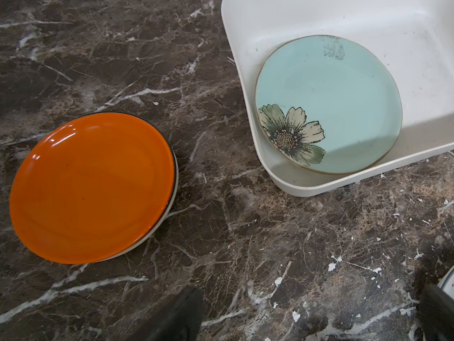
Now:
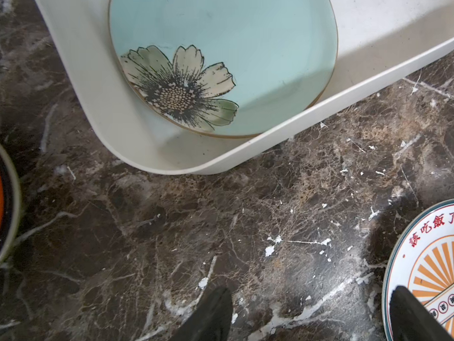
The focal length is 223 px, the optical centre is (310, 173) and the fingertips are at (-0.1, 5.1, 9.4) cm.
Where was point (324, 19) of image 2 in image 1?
[393, 102]
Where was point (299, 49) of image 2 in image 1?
[372, 121]
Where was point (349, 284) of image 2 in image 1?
[394, 313]
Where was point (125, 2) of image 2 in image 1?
[268, 76]
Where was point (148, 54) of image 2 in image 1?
[272, 109]
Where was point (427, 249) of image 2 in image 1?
out of view
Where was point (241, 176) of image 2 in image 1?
[317, 203]
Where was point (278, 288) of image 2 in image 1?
[335, 301]
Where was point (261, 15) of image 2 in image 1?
[350, 94]
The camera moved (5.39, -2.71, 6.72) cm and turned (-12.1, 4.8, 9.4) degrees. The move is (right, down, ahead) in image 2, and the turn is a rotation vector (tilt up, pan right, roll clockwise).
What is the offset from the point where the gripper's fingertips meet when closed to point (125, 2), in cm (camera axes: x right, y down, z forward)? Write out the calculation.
In image 1: (268, 76)
Lens distortion: small
With the camera's turn undone = (268, 76) rotated by (12.1, -4.8, -9.4) degrees = (220, 22)
Shift in x = 220 - 125 = 95 px
Pixels from centre = 220 - 310 = -90 px
Depth = (focal length × move right - pixels from centre × move ahead) / shift = (223 × 5.39 - (-90) × 6.72) / 95 = (1201.97 - (-604.8)) / 95 = 1806.77 / 95 = 19.0 cm
Right of the camera ≈ -15.8 cm
Down from the camera ≈ -13.7 cm
Offset = (right, down, depth) - fingertips = (-15.8, -13.7, 19.0) - (-0.1, 5.1, 9.4) = (-15.7, -18.8, 9.6) cm
If I closed now, would that point be between the fingertips? no
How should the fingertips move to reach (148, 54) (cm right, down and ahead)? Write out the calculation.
In image 1: (272, 109)
Lens distortion: small
With the camera's turn undone = (272, 109) rotated by (12.1, -4.8, -9.4) degrees = (233, 62)
Shift in x = 233 - 148 = 85 px
Pixels from centre = 233 - 310 = -77 px
Depth = (focal length × move right - pixels from centre × move ahead) / shift = (223 × 5.39 - (-77) × 6.72) / 85 = (1201.97 - (-517.44)) / 85 = 1719.41 / 85 = 20.2 cm
Right of the camera ≈ -14.7 cm
Down from the camera ≈ -10.1 cm
Offset = (right, down, depth) - fingertips = (-14.7, -10.1, 20.2) - (-0.1, 5.1, 9.4) = (-14.6, -15.2, 10.8) cm
If I closed now, would that point be between the fingertips? no
